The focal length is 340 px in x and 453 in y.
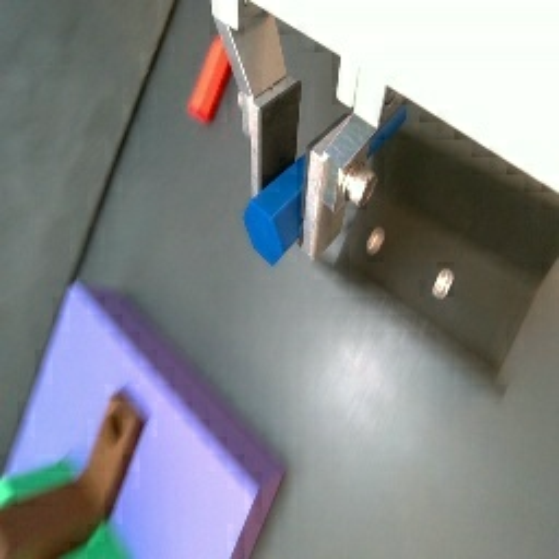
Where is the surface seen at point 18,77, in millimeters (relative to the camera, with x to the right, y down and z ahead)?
(-257, -155, 342)

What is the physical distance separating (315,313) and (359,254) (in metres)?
0.049

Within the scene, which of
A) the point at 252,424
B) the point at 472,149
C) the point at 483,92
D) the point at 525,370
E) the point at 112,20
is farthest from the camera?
the point at 112,20

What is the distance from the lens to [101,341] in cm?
29.7

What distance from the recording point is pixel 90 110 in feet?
1.207

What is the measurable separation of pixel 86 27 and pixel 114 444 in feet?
1.028

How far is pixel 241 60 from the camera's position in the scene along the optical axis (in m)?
0.120

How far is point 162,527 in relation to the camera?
0.826 ft

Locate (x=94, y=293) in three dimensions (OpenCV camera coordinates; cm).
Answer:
(-17.1, 0.9, 32.6)

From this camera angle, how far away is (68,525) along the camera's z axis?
0.793 feet

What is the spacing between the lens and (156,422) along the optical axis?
0.264 m

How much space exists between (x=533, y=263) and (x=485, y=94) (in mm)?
186

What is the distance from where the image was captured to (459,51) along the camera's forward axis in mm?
63

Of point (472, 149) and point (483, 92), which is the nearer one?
point (483, 92)

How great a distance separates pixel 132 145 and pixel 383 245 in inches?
11.47

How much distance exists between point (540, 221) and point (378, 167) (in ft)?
0.327

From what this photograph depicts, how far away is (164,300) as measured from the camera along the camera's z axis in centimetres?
34.2

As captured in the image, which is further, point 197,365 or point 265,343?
point 197,365

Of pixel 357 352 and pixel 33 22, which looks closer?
pixel 357 352

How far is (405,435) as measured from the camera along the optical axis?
0.782 feet

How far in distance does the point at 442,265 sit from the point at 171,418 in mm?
212

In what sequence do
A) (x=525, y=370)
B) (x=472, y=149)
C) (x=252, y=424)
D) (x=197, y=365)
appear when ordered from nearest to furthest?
(x=525, y=370) < (x=472, y=149) < (x=252, y=424) < (x=197, y=365)

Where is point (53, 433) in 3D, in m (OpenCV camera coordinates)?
(-0.202, 0.105, 0.311)
